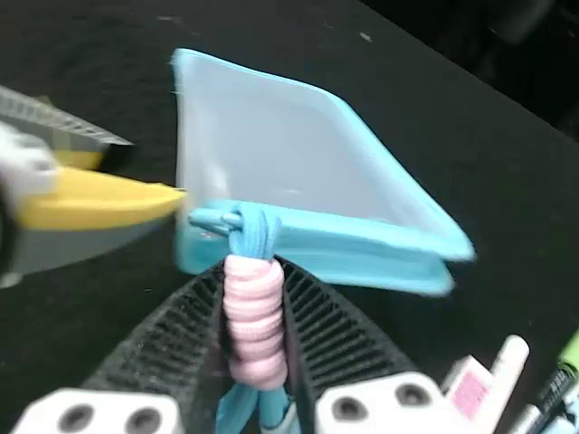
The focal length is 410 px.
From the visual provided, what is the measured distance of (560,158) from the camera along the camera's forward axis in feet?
1.222

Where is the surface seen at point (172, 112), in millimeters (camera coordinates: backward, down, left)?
(-315, -77, 86)

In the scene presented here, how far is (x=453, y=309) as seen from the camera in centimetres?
26.2

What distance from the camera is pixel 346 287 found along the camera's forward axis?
25.9cm

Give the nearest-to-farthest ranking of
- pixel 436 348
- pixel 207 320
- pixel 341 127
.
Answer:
1. pixel 207 320
2. pixel 436 348
3. pixel 341 127

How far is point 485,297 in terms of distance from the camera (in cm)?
27.2

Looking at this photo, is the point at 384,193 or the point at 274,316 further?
the point at 384,193

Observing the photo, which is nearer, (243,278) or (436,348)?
(243,278)

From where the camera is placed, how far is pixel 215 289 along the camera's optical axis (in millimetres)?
113

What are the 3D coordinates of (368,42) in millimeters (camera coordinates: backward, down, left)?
(-422, -175, -86)

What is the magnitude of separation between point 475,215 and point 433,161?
5.5 cm

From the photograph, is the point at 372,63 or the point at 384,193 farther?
the point at 372,63

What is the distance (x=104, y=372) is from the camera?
3.29 inches

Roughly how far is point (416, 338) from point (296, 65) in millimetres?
257

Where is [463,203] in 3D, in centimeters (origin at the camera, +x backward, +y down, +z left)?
(-31.6, -0.7, -13.7)

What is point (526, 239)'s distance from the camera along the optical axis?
308 millimetres

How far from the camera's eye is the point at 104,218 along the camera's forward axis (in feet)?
0.376

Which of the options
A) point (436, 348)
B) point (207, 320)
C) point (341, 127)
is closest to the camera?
point (207, 320)

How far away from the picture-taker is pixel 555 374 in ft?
0.822

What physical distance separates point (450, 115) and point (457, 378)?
0.779 ft

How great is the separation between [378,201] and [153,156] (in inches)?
6.41

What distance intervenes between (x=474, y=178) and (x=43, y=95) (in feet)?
1.091

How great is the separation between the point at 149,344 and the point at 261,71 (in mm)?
313
